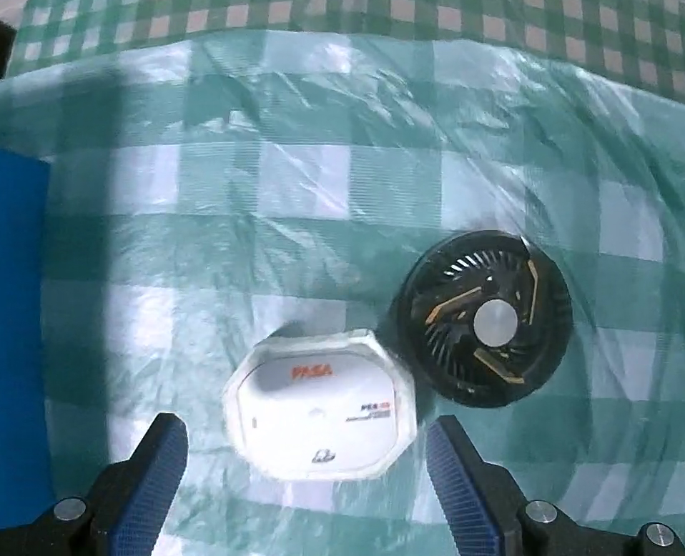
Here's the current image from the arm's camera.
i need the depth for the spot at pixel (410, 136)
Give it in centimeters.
16.0 cm

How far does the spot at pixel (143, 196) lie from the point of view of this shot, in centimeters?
16.8 cm

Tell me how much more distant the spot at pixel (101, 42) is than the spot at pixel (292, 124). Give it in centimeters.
36.2 cm

